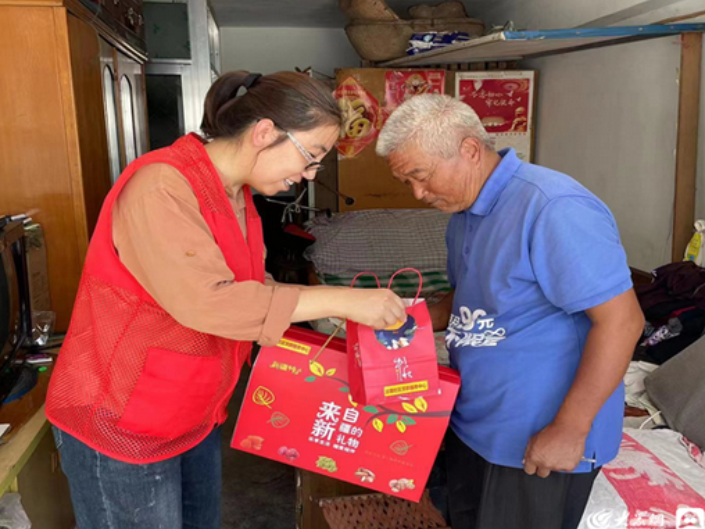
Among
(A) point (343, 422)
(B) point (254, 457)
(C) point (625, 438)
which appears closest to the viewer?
(A) point (343, 422)

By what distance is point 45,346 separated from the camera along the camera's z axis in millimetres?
2393

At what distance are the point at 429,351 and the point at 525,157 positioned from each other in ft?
13.0

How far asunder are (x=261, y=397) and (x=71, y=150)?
134cm

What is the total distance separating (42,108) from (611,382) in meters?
2.09

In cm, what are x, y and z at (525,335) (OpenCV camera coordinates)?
(40, 16, 142)

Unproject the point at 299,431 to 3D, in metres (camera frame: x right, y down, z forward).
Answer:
(-0.14, 0.43, 1.58)

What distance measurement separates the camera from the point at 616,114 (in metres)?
3.71

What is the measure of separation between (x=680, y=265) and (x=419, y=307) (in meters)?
1.89

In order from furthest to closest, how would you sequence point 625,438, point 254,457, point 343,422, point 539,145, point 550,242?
point 539,145 > point 254,457 > point 625,438 > point 343,422 > point 550,242

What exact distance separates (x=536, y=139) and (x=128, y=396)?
14.6 feet

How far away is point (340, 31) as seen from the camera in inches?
255

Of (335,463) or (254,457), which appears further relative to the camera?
(254,457)

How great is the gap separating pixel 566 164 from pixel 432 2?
1.89 metres

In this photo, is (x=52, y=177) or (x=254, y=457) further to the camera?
(x=254, y=457)

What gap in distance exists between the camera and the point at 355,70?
5102mm

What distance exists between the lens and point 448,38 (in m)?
4.73

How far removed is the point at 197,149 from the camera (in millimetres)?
1346

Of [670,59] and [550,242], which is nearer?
[550,242]

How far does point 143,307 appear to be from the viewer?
128 cm

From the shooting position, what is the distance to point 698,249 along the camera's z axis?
2855mm

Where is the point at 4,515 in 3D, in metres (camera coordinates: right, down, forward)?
(-0.95, 0.69, 1.70)

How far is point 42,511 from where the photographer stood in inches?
82.1
